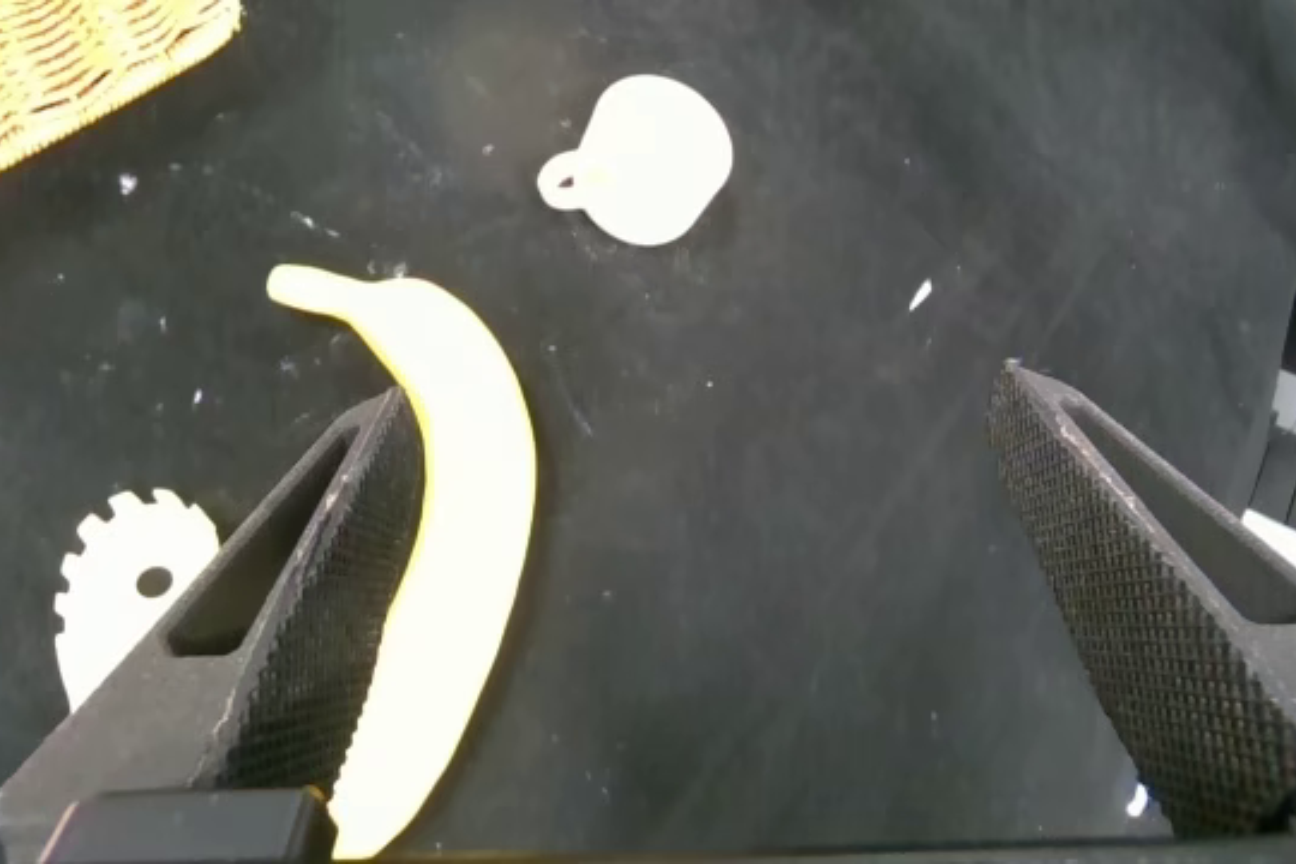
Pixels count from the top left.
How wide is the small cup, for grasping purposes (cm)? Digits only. 5.3
